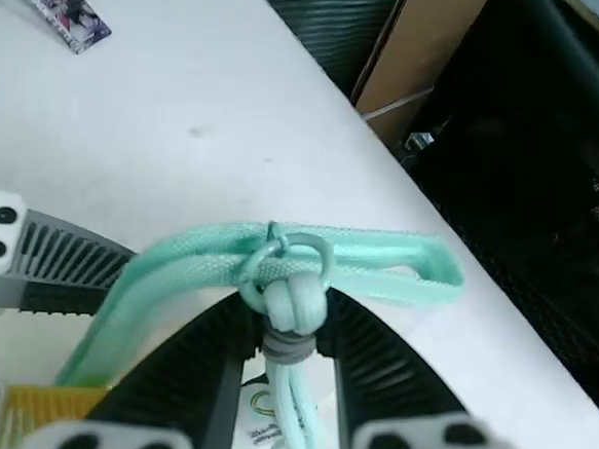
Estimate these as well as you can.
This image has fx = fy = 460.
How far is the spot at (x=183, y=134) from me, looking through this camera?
42.4 centimetres
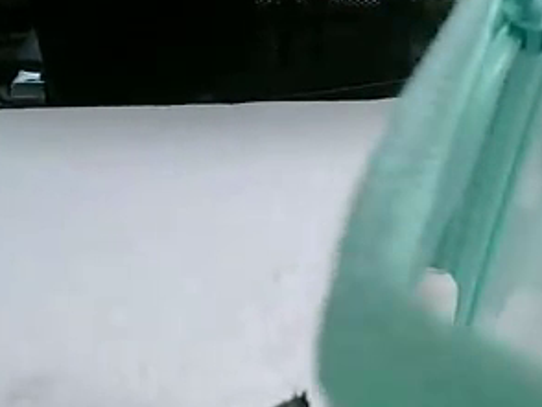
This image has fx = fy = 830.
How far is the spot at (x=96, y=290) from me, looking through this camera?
36.0 centimetres
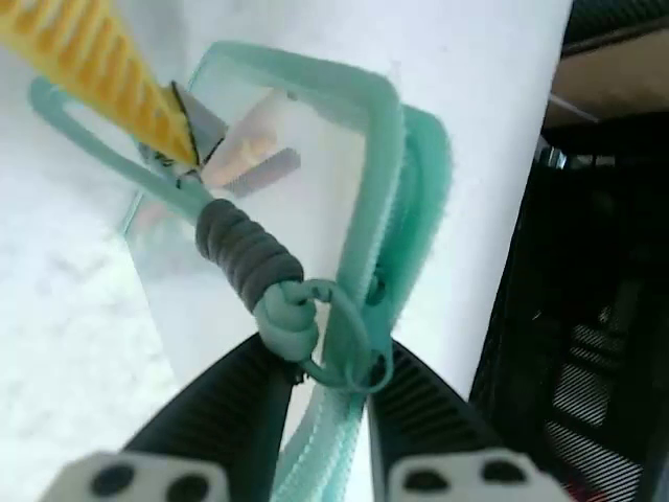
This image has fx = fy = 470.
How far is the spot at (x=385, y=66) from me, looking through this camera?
34.4 centimetres
